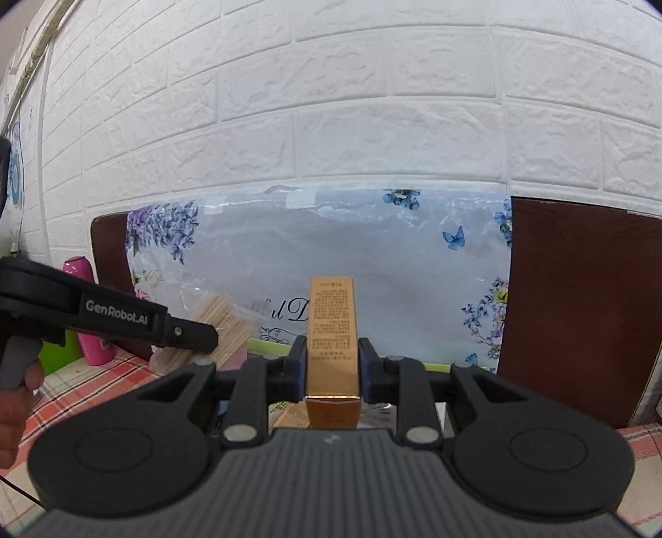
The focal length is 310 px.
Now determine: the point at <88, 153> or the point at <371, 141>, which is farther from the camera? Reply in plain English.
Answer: In terms of distance to the camera, between the point at <88, 153> and the point at <371, 141> the larger belongs to the point at <88, 153>.
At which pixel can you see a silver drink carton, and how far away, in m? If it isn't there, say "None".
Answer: None
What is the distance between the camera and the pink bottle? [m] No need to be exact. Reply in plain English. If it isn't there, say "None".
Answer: The camera is separated from the pink bottle by 0.44m.
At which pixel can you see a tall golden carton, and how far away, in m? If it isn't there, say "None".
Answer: <332, 328>, 0.13m
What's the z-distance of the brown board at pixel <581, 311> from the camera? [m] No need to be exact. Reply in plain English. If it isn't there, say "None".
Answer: The distance between the lens and the brown board at pixel <581, 311> is 0.21m.
